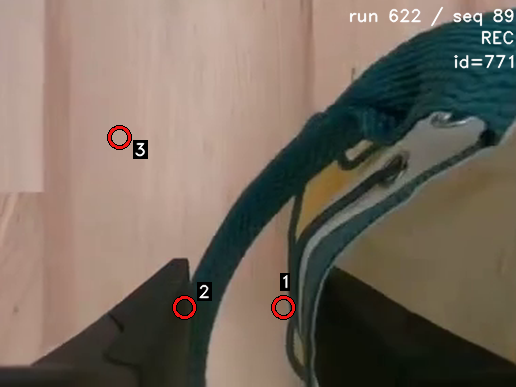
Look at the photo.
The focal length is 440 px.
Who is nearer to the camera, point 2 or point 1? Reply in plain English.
It's point 2.
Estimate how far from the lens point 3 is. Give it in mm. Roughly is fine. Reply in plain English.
Maybe 220 mm.
